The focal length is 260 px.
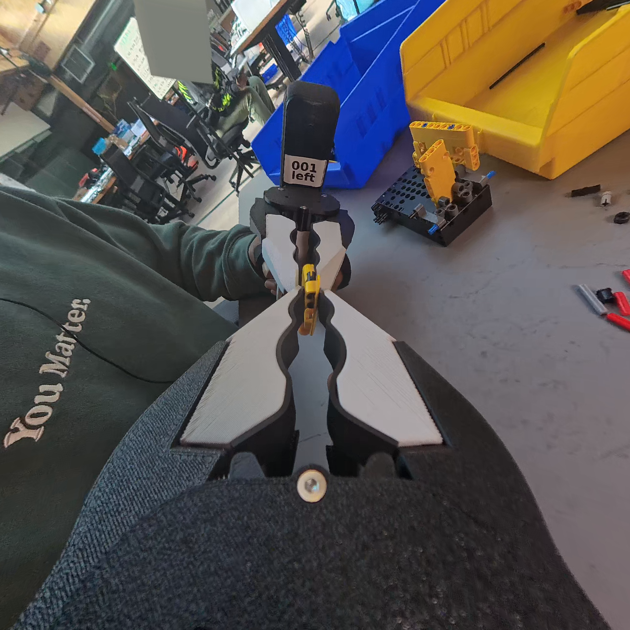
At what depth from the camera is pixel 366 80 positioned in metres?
0.31

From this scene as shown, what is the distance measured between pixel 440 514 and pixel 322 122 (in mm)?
257

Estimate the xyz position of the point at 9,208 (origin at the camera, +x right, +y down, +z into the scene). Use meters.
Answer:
(-0.299, -0.104, 0.259)

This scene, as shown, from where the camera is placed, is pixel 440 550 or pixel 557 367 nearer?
pixel 440 550

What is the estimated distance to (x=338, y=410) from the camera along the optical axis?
0.07 metres

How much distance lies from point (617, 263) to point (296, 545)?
0.26 metres

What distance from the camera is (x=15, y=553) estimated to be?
0.15 meters

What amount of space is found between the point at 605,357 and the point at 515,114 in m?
0.28

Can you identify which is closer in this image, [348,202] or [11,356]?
[11,356]

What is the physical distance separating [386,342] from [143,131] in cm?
449.4

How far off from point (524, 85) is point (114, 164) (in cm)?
350.9

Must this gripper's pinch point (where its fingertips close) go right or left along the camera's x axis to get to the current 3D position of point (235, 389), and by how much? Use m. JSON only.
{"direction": "left", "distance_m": 0.023}

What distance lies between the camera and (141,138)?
2980 millimetres

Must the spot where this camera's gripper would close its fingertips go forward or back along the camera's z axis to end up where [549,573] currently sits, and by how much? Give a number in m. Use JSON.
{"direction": "back", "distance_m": 0.109}

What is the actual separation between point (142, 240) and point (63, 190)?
5.69m

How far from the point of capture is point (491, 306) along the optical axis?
0.689ft

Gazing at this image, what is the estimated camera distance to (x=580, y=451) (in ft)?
0.48

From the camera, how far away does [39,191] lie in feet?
13.21

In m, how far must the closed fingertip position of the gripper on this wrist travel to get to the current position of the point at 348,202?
0.29

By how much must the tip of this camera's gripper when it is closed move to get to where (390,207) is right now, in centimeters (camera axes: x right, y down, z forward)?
(8.4, -10.5, 14.1)

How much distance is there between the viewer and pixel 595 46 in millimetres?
153

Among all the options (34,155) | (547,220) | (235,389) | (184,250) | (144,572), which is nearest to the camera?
(144,572)

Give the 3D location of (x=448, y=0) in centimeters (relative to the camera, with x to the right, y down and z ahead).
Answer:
(13.9, -32.7, 27.5)

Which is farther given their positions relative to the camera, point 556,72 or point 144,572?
point 556,72

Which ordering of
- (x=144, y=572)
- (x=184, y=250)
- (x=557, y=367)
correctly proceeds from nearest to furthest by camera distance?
(x=144, y=572) < (x=557, y=367) < (x=184, y=250)

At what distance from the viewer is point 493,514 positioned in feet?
0.17

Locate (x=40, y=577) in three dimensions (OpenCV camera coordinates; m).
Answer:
(-0.154, 0.147, 0.148)
